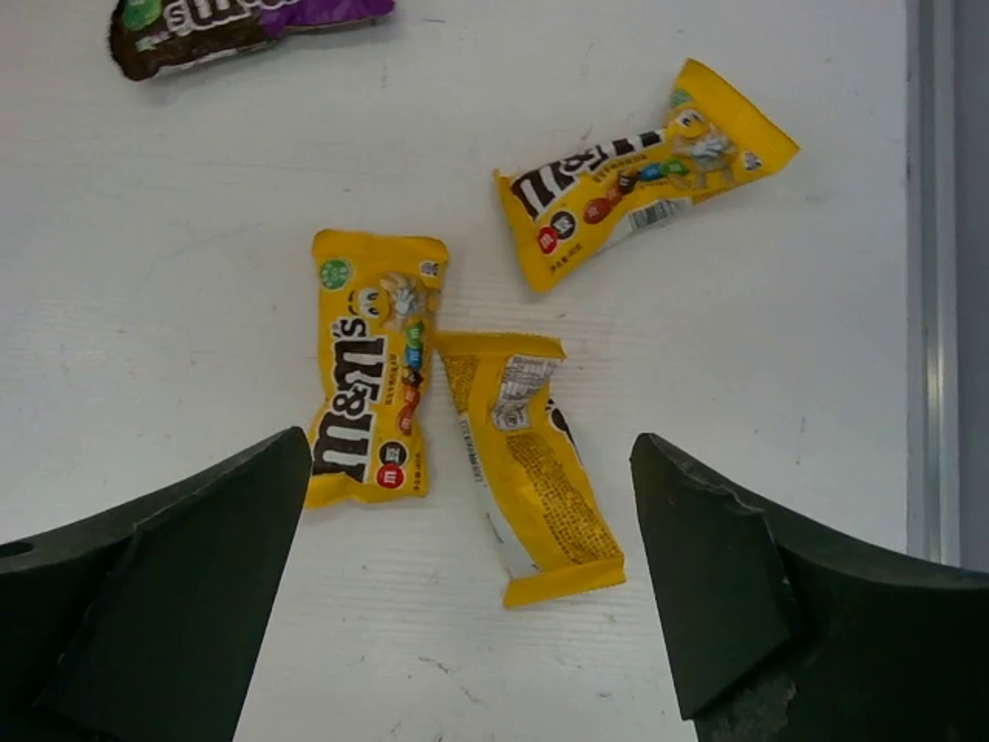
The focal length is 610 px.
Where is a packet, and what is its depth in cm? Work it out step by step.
Pixel: (572, 207)
Edges: (512, 229), (752, 105)
Size in pixels = √((752 - 512)² + (229 - 105)²) = 270 px
Physical size ≈ 11.7 cm
Depth = focal length · physical size / size in pixels = 610 · 11.7 / 270 = 26.4 cm
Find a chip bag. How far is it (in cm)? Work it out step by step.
Pixel: (379, 282)
Edges: (374, 501), (380, 237)
Size in pixels = √((380 - 374)² + (501 - 237)²) = 264 px
Physical size ≈ 12.4 cm
Depth = focal length · physical size / size in pixels = 610 · 12.4 / 264 = 28.7 cm
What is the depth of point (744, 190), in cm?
30.4
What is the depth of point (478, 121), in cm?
30.4
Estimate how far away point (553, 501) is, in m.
0.262
